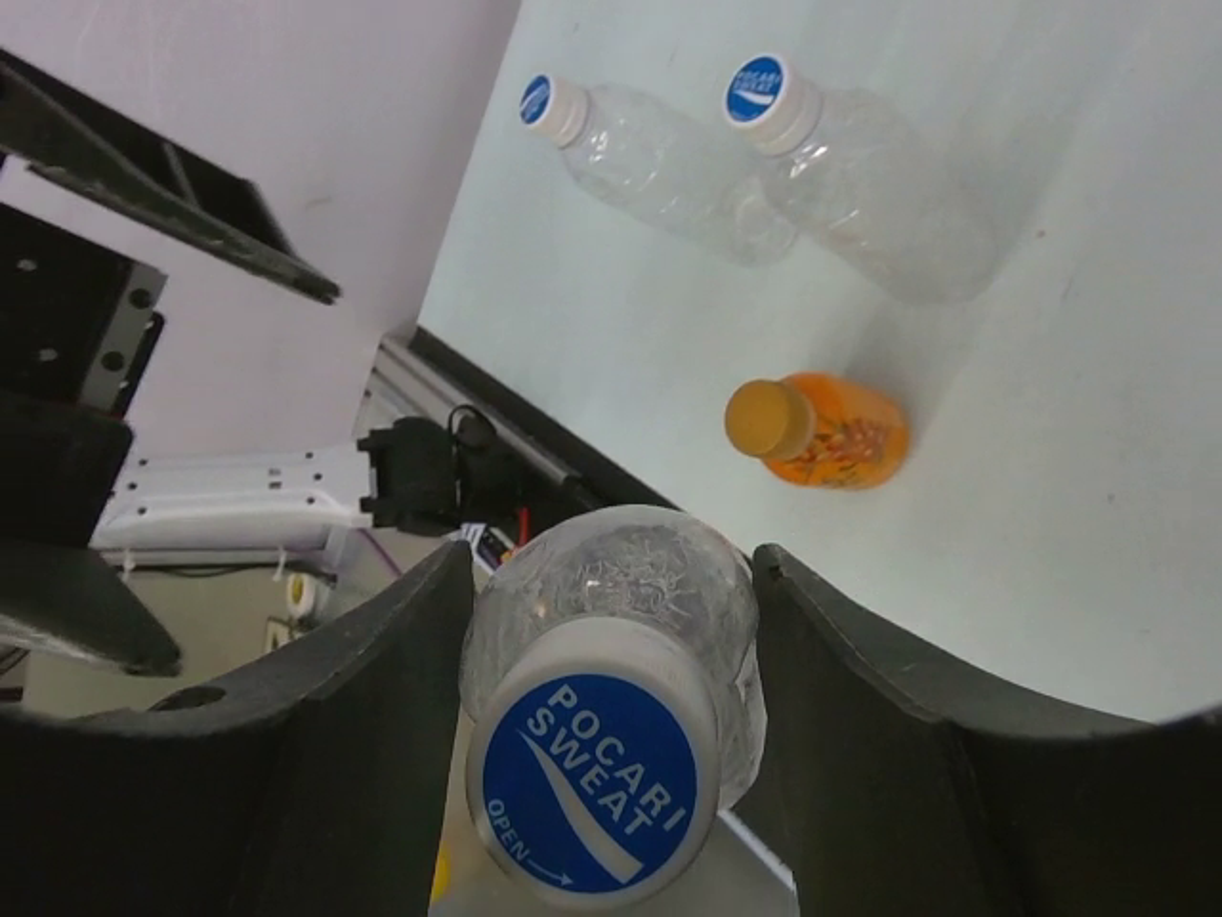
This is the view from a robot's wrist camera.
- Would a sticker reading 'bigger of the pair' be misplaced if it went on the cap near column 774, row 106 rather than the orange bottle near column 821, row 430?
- yes
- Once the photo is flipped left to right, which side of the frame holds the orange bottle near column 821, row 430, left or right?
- left
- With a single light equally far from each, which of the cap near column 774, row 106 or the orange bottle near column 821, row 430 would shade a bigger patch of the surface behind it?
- the orange bottle
